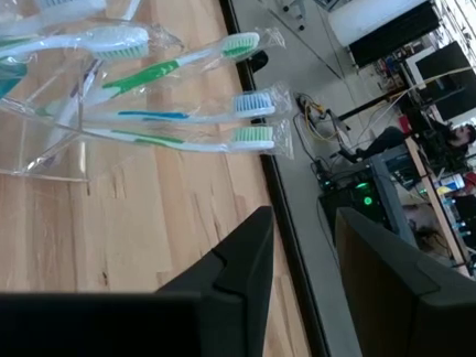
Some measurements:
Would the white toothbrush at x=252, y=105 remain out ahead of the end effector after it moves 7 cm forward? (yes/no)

yes

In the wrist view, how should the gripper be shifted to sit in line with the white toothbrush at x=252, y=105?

The offset is 2.3 cm to the left and 0.6 cm up.

